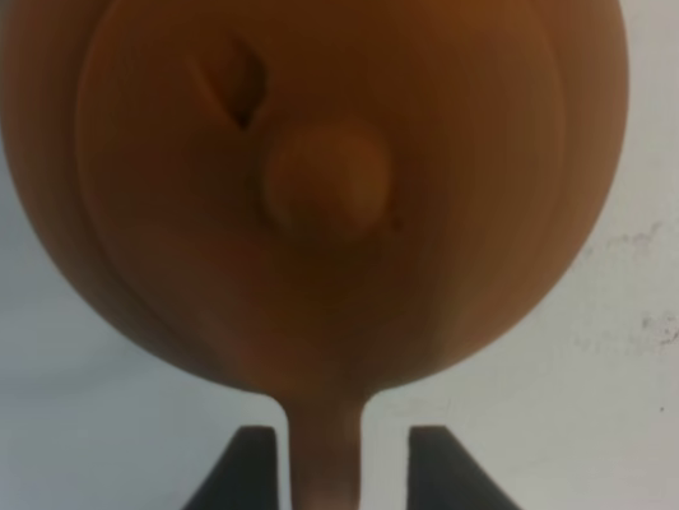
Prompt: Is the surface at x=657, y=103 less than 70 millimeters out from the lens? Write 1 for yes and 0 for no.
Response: 0

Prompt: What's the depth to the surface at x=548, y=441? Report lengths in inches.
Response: Close to 8.3 inches.

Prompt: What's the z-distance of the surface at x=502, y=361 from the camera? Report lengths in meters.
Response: 0.196 meters, roughly.

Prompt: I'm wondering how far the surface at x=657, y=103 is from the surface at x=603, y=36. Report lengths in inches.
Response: Somewhere around 0.8 inches.

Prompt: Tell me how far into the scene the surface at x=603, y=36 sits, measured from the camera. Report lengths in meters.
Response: Close to 0.155 meters.

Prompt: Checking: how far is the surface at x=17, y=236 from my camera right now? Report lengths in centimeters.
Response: Close to 16.5 centimeters.

